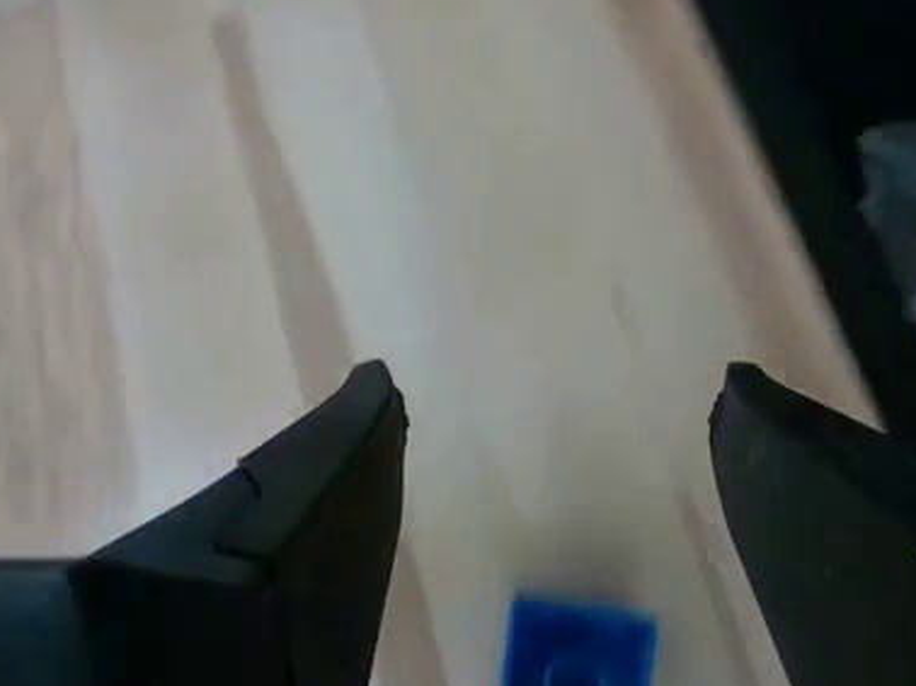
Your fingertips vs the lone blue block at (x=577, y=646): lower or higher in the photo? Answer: higher
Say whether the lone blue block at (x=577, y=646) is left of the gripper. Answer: nope
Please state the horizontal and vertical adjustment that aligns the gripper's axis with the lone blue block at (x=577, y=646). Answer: 11mm right, 85mm down
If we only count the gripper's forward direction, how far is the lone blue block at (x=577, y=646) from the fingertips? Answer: approximately 40mm
